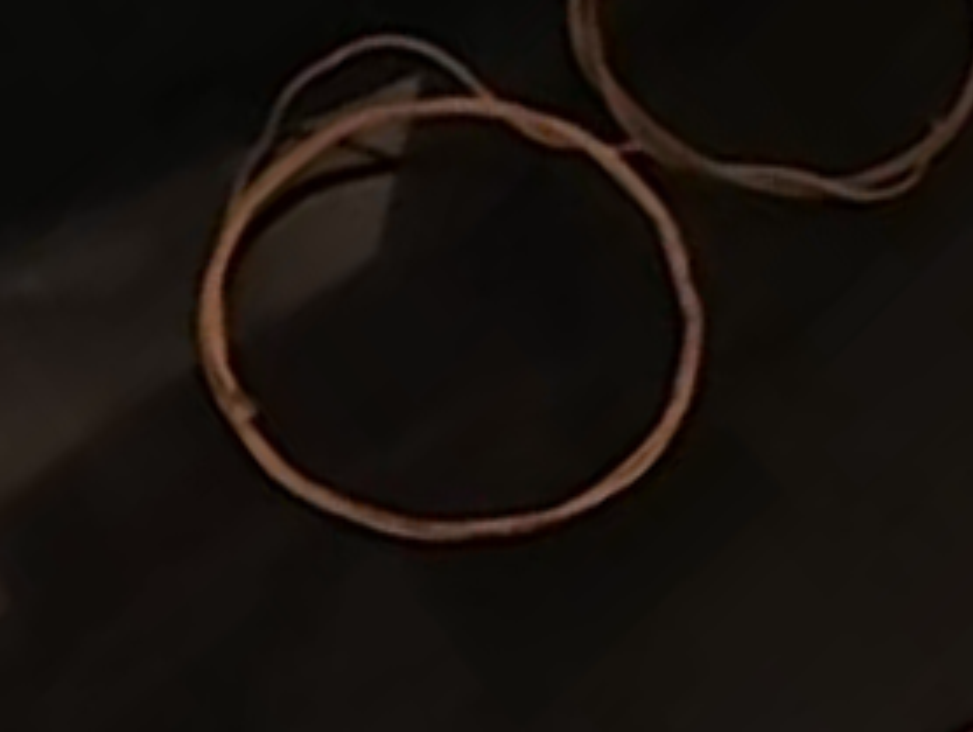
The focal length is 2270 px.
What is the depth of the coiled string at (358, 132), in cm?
34.7
